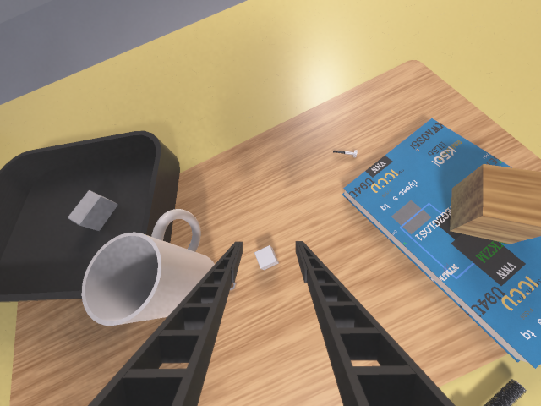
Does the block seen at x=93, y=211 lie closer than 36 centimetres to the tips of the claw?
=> Yes
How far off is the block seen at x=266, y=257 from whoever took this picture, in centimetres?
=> Around 24.4 centimetres
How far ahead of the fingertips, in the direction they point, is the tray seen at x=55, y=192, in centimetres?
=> Around 20.4 centimetres
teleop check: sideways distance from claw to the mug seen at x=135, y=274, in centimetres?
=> 13.5 centimetres left
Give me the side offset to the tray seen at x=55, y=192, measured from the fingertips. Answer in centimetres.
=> 35.4 centimetres left
